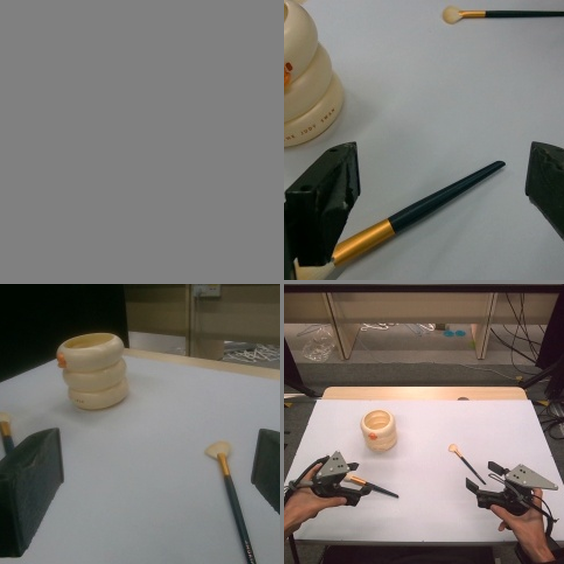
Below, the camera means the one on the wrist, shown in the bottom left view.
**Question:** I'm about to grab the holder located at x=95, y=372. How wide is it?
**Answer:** roughly 94 millimetres

